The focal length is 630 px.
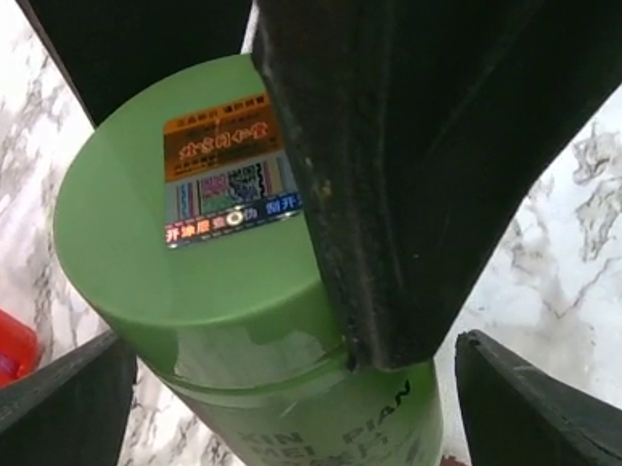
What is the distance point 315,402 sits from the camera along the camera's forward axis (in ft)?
0.292

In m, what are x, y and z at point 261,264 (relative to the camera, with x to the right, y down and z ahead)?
(-0.006, 0.004, 0.075)

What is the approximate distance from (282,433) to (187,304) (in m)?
0.033

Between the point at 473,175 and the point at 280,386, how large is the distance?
3.8cm

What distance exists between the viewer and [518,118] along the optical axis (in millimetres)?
67

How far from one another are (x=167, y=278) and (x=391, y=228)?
0.099 feet

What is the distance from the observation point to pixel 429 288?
0.073m

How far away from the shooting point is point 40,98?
416 millimetres

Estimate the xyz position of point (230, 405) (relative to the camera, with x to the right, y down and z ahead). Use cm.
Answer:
(-1.1, 2.5, 8.8)

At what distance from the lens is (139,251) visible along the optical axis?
0.080 metres

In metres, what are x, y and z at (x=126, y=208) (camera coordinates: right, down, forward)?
(-0.025, -0.003, 0.085)

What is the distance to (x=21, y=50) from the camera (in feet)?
1.433

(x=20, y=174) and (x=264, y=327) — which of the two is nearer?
(x=264, y=327)

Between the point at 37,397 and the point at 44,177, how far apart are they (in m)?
0.319

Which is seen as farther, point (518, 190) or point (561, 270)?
point (561, 270)

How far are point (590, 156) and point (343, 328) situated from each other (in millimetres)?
285

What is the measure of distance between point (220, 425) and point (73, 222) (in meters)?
0.039

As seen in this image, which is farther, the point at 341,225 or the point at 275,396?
the point at 275,396

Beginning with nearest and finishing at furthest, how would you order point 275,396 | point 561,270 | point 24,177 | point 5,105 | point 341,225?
point 341,225 → point 275,396 → point 561,270 → point 24,177 → point 5,105

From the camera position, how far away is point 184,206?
3.27 inches

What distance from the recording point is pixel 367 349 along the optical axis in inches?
3.09

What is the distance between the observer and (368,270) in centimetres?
6.6

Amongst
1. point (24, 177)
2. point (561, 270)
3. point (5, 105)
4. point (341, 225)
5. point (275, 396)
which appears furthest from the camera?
point (5, 105)
